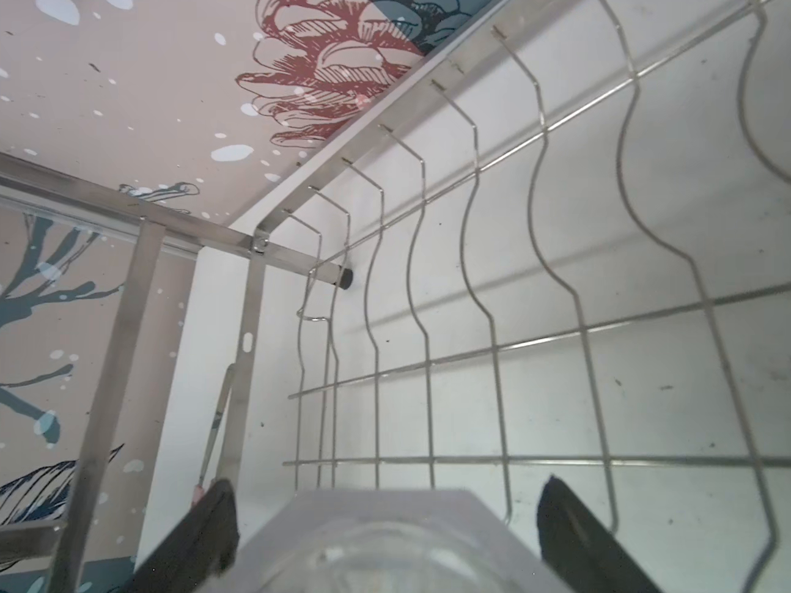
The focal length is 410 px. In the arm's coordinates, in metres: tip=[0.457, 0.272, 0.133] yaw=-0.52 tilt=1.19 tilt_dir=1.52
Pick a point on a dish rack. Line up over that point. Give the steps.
Dish rack: pixel (585, 325)
Where the gripper would land: (604, 500)
Error right in the image ≈ 0.011 m (measured in the arm's xy plane; from this camera angle, the point appears left of the landing spot)
Error up in the image ≈ 0.064 m
Image right, in the arm's axes = (cos(yaw), sin(yaw)) = (cos(-0.52), sin(-0.52)) = (0.868, -0.497)
Image up, in the arm's axes = (-sin(yaw), cos(yaw)) = (0.497, 0.868)
Move = error right · image right + error up · image up = 0.011 · (0.868, -0.497) + 0.064 · (0.497, 0.868) = (0.041, 0.050) m
New position = tip + move = (0.457, 0.272) + (0.041, 0.050) = (0.498, 0.322) m
Length of the move = √(0.041² + 0.050²) = 0.065 m
Lined up before the move (within 0.02 m)? 0.065 ≥ 0.02, so no
